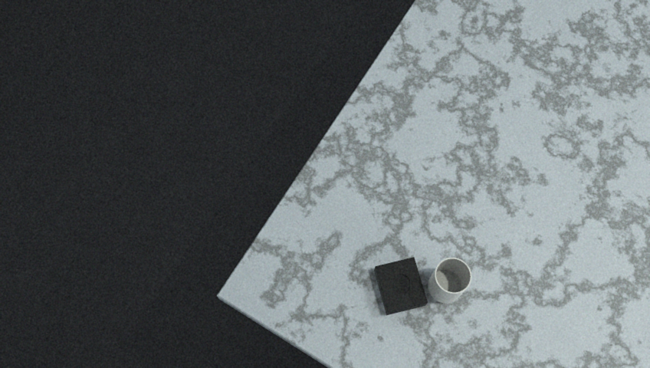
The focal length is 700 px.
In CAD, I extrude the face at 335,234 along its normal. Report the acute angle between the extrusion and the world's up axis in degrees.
0 degrees
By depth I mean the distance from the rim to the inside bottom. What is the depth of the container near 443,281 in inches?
2.7 in
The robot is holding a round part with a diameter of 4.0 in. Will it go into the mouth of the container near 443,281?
no
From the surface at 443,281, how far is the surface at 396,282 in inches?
3.0 in
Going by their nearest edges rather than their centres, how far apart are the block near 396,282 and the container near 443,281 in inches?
0.5 in
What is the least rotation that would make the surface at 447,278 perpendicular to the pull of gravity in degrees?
0 degrees
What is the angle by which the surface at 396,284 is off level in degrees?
0 degrees
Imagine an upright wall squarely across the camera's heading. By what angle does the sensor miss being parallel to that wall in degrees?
70 degrees
